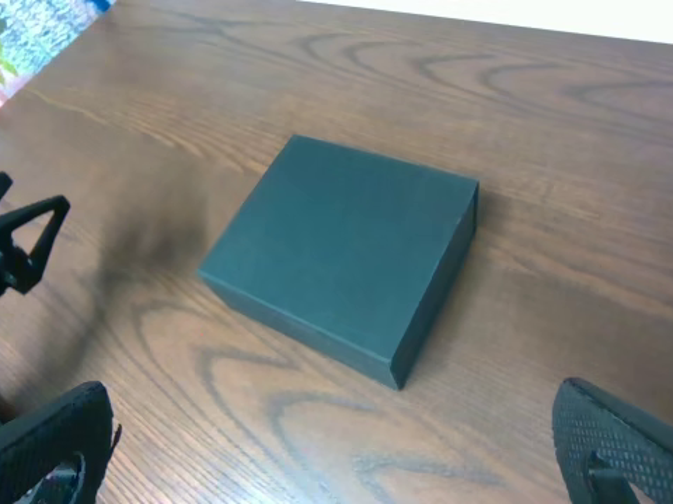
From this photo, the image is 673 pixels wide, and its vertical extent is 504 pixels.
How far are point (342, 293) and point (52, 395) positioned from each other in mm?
358

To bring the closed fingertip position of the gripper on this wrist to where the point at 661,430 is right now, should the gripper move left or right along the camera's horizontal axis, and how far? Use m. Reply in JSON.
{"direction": "right", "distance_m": 0.054}

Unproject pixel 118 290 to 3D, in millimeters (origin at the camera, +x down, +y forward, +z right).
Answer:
(46, 540, -263)

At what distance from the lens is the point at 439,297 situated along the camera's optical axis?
1.366ft

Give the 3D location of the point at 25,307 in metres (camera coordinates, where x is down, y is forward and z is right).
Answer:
(0.070, 0.562, -0.393)

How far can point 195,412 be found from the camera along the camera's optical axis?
441 millimetres

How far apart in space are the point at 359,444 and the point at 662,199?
1.208 feet

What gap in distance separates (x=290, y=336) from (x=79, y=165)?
1.542 ft

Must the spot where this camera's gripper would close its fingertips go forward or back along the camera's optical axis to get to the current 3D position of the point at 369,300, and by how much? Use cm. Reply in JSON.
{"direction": "forward", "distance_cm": 27.1}

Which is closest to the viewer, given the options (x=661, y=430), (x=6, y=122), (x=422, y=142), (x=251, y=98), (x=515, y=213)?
(x=661, y=430)

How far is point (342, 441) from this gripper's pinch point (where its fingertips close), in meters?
0.329

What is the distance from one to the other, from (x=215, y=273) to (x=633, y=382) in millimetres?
364

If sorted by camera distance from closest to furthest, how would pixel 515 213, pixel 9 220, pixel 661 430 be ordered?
pixel 661 430 < pixel 9 220 < pixel 515 213

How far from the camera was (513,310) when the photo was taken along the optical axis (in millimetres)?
420

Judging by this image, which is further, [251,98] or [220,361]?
[251,98]

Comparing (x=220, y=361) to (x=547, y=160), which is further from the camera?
(x=547, y=160)

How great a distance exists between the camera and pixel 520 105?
1.772ft

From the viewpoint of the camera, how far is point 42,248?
15.39 inches

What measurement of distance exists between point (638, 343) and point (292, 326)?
0.292 meters

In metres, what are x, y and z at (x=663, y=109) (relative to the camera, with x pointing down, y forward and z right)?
(-0.152, 0.490, 0.351)

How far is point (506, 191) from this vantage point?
0.486m

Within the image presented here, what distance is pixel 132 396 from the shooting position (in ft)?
1.525

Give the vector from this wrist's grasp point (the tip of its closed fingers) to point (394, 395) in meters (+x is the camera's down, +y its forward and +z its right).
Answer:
(0.094, 0.312, 0.054)

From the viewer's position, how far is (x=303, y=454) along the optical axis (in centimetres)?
39.9

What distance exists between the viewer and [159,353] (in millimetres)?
483

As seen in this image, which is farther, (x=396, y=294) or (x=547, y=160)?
(x=547, y=160)

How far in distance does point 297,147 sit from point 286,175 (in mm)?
37
